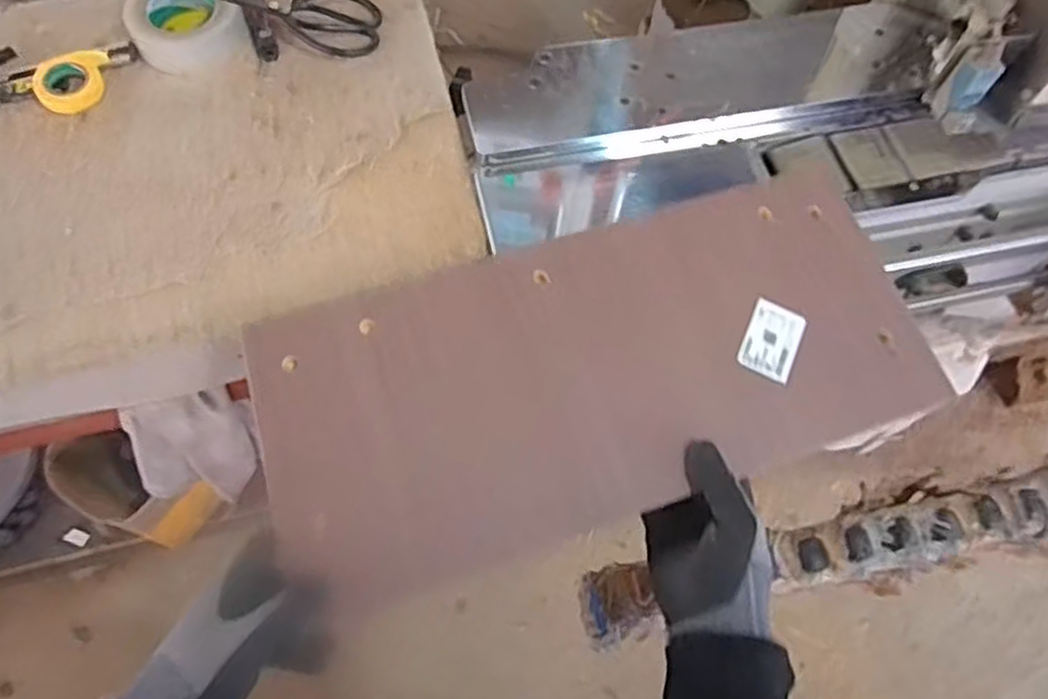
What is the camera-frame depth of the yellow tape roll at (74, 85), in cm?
82.4
